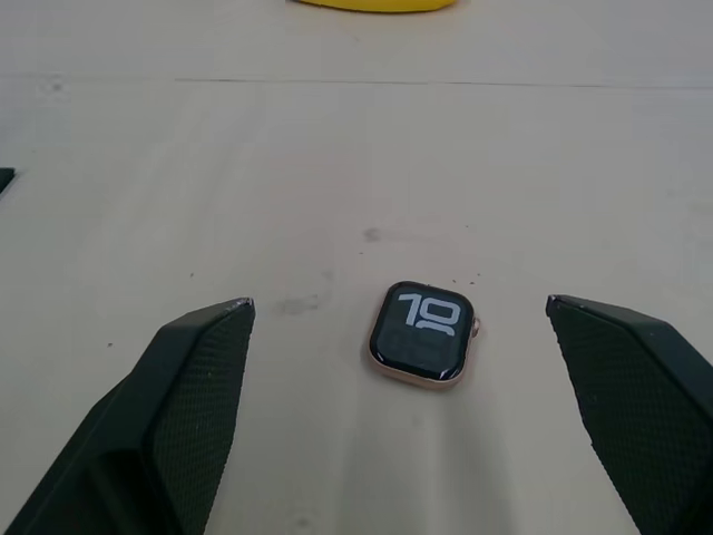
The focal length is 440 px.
farthest of pixel x=631, y=381 and pixel x=414, y=318: pixel x=414, y=318
depth order pixel x=468, y=408 vs pixel x=168, y=332 - farther: pixel x=468, y=408
range pixel x=478, y=498 to pixel x=168, y=332: 106 millimetres
depth to pixel x=351, y=376: 157 millimetres
greater camera distance (pixel x=609, y=324, pixel x=478, y=498): pixel x=478, y=498
estimated 3D distance, pixel x=414, y=318 to pixel x=609, y=324: 87 millimetres
